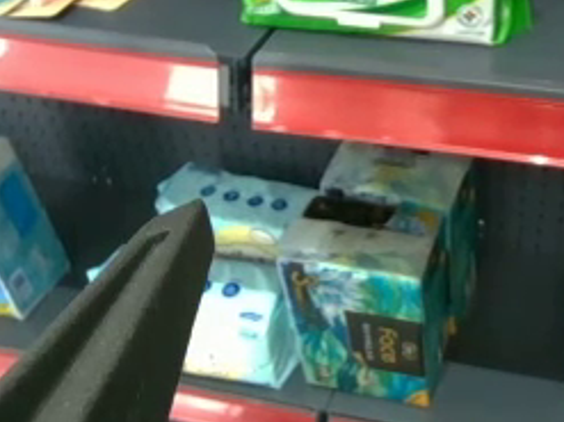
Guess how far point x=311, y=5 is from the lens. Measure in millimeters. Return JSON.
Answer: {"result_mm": 503}
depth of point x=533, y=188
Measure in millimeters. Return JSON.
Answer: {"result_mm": 796}
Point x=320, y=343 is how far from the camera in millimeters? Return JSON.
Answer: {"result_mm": 700}
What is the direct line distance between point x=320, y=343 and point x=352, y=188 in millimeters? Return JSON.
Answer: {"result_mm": 148}
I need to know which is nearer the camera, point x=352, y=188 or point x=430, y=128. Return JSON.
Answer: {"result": "point x=430, y=128"}
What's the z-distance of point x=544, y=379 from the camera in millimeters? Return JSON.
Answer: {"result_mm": 716}
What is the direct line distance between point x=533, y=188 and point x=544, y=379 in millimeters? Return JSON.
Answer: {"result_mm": 214}
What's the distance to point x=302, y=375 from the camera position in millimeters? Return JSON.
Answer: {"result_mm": 759}
